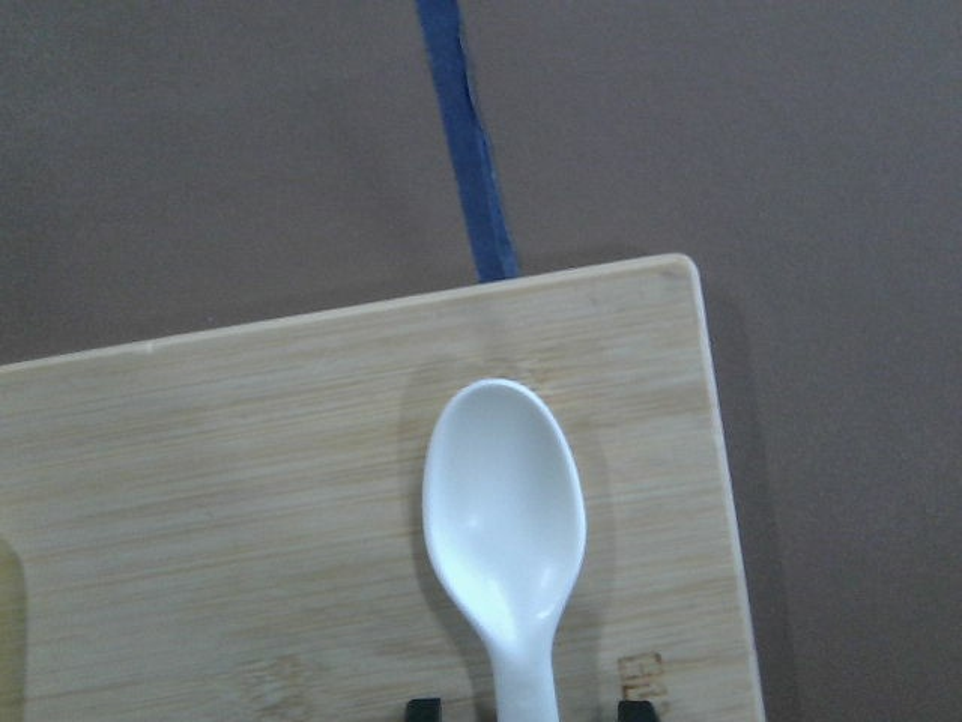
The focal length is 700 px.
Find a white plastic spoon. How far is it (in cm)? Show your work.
Location: (502, 489)
Edges: (429, 550), (583, 550)
Span in pixels = 583 - 429 = 154 px
Real span: about 3.2 cm
Depth = focal length * real span / span in pixels = 700 * 3.2 / 154 = 14.5 cm
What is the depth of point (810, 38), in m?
0.165
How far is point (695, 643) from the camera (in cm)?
15.4
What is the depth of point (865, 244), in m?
0.167
